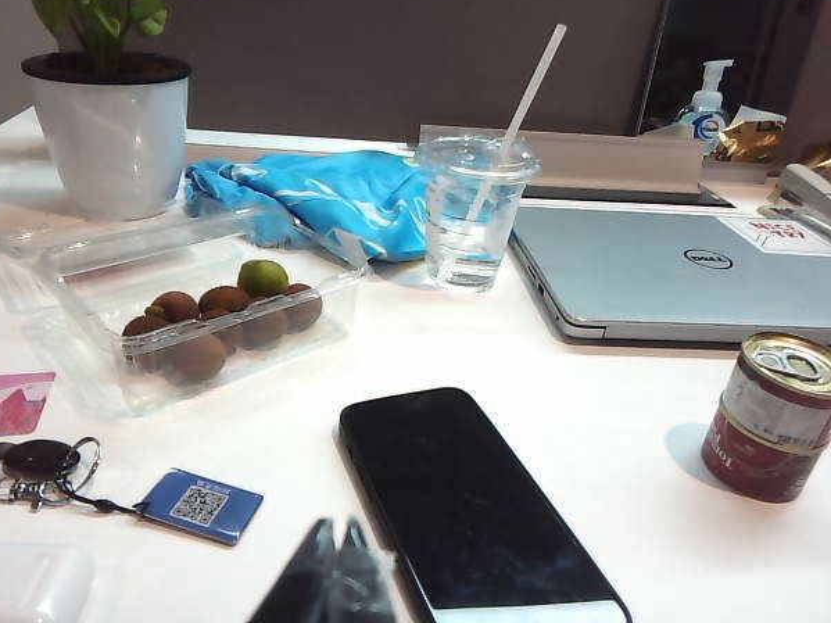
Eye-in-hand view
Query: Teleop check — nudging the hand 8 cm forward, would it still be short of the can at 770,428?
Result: Yes.
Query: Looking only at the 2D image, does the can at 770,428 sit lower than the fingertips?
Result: No.
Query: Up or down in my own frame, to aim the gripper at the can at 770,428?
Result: Down.
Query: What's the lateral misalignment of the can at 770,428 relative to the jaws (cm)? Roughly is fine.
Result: Right by 19 cm.
